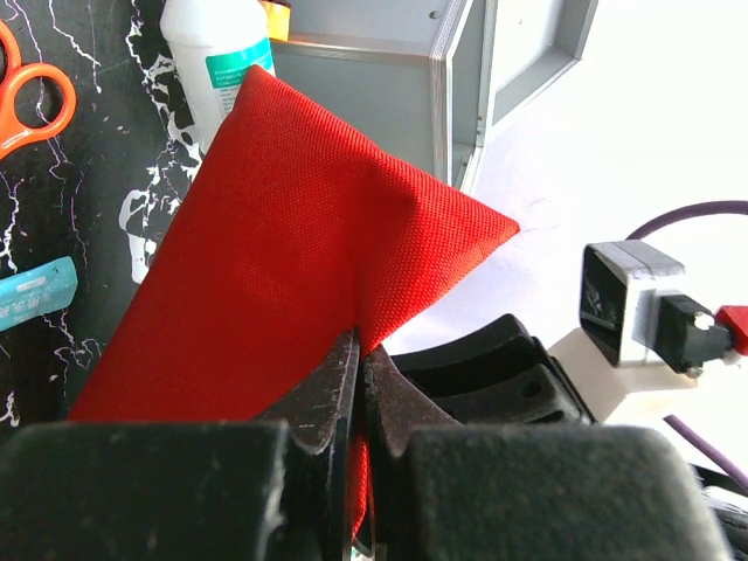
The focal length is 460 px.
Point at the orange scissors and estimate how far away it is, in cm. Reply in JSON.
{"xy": [19, 76], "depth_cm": 15.0}
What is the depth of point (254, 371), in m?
0.161
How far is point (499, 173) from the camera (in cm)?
70.5
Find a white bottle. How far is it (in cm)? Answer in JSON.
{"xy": [216, 37], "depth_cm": 18.5}
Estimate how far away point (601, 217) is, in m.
0.677
